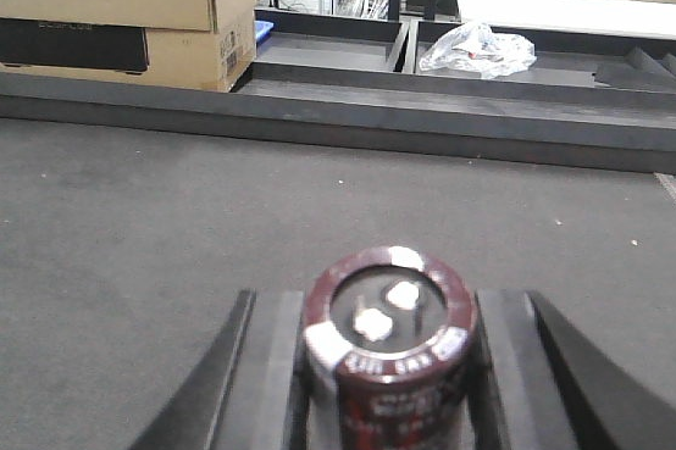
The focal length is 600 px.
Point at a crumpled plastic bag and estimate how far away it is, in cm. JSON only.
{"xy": [476, 49], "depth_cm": 160.3}
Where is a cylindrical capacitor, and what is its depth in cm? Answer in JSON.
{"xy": [393, 379], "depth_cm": 9.1}
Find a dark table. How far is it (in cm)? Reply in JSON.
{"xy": [145, 227], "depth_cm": 72.9}
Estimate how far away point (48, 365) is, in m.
0.533
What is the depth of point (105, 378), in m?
0.524
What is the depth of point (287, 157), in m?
0.910
